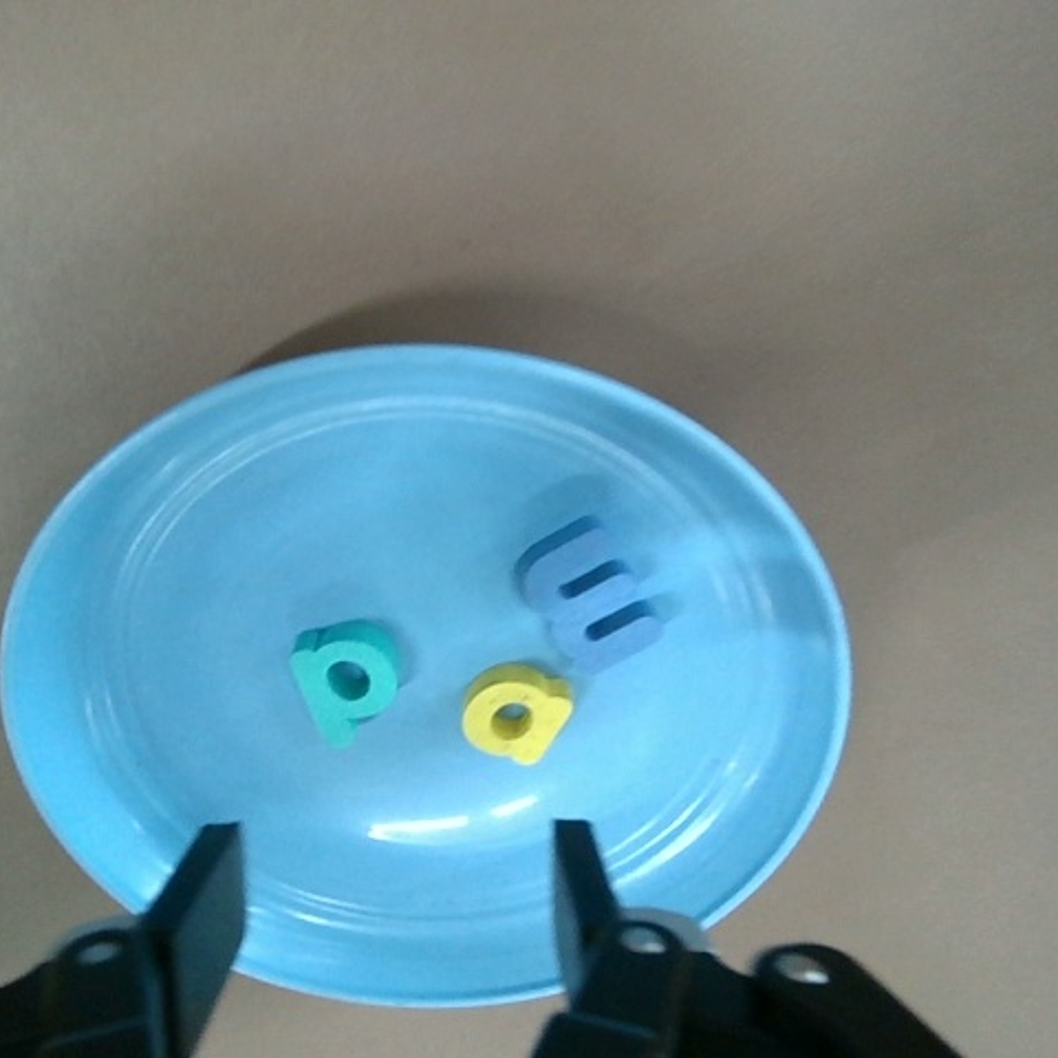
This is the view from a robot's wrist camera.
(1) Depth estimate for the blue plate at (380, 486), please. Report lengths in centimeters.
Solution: Looks like 19.0 centimeters.
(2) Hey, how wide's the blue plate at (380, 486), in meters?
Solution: Just about 0.191 meters.
